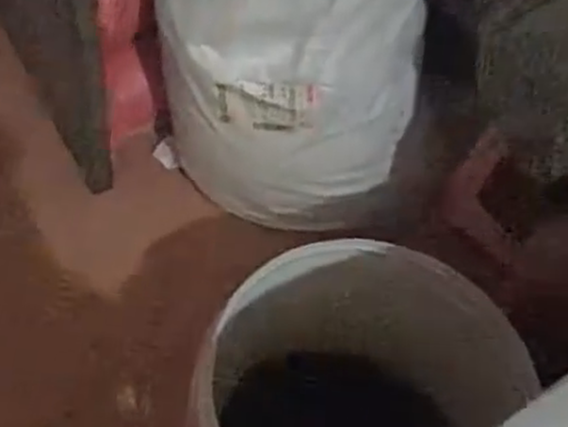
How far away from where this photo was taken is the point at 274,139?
3.089ft

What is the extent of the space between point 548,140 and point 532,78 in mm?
76

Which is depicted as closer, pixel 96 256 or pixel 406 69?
pixel 406 69

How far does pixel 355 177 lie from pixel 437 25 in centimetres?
40.5

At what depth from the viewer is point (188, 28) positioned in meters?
0.88

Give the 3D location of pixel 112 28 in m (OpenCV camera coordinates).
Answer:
(-0.263, -0.284, 1.120)

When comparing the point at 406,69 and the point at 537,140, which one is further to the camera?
the point at 406,69

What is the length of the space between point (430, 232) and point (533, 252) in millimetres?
275

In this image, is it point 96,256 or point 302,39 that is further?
point 96,256

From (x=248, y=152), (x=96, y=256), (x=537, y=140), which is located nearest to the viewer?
(x=537, y=140)

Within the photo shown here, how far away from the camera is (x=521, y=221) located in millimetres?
882

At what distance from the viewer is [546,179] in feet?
2.74

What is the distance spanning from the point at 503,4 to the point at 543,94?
12.5cm

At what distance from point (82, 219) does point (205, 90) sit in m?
0.53

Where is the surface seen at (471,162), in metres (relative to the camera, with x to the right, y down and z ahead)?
(0.263, -0.074, 1.083)

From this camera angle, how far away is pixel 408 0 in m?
0.93

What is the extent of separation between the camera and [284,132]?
932 mm

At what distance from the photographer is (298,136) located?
3.053 ft

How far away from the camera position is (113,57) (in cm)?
115.3

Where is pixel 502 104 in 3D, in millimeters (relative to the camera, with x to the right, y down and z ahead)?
(254, -129, 891)

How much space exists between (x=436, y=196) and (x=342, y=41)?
343mm

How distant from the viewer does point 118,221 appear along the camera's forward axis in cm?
136.5

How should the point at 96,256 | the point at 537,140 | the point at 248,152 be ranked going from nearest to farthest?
1. the point at 537,140
2. the point at 248,152
3. the point at 96,256
